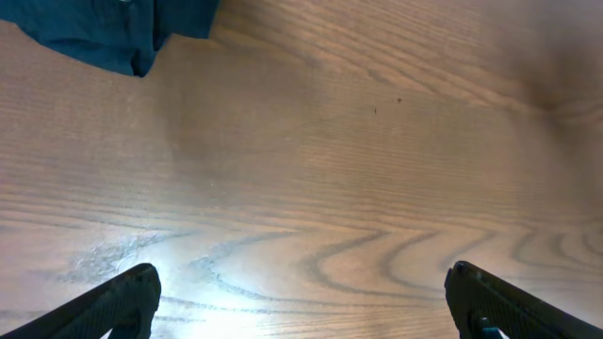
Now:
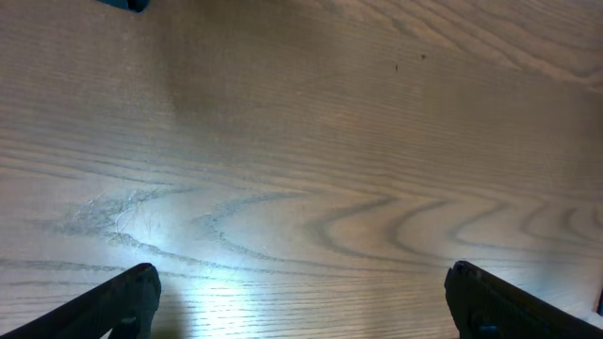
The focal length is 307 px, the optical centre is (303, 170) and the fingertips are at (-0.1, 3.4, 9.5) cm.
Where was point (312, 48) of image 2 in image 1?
[297, 98]
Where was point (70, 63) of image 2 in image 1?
[80, 123]
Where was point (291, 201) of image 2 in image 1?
[285, 240]
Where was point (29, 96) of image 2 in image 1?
[42, 154]
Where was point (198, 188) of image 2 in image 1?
[195, 232]
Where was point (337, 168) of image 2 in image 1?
[327, 206]
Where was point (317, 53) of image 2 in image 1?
[302, 102]
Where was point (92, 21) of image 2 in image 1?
[101, 86]
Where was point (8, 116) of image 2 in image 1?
[21, 173]
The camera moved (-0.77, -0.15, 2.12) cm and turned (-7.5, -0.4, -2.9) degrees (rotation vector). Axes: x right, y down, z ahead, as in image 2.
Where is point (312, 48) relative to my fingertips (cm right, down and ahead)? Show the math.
Match in image 1: (297, 98)
Lens distortion: small
With the camera's turn undone = (297, 98) rotated by (7.5, 0.4, 2.9) degrees = (304, 54)
Shift in x = 304 - 312 = -8 px, too small to triangulate
Depth by eye ≈ 29.5 cm
Right of the camera = (x - centre x) · depth / focal length = (312 - 303) · 29.5 / 307 = 0.9 cm
Down from the camera = (y - centre y) · depth / focal length = (48 - 170) · 29.5 / 307 = -11.7 cm
From the fingertips = (right, down, depth) - fingertips = (0.9, -11.7, 29.5) - (-0.1, 3.4, 9.5) = (1.0, -15.1, 20.0) cm
Is that point where the fingertips would close? no
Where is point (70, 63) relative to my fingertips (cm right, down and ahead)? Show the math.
Match in image 1: (80, 123)
Lens distortion: small
With the camera's turn undone = (80, 123) rotated by (7.5, 0.4, 2.9) degrees = (80, 70)
Shift in x = 80 - 70 = 10 px
Pixels from centre = 80 - 303 = -223 px
Depth = (focal length · move right - pixels from centre · move ahead) / shift = (307 · (-0.77) - (-223) · 2.12) / 10 = (-236.39 - (-472.76)) / 10 = 236.37 / 10 = 23.6 cm
Right of the camera ≈ -18.2 cm
Down from the camera ≈ -8.3 cm
From the fingertips = (right, down, depth) - fingertips = (-18.2, -8.3, 23.6) - (-0.1, 3.4, 9.5) = (-18.1, -11.7, 14.1) cm
Is that point where the fingertips would close? no
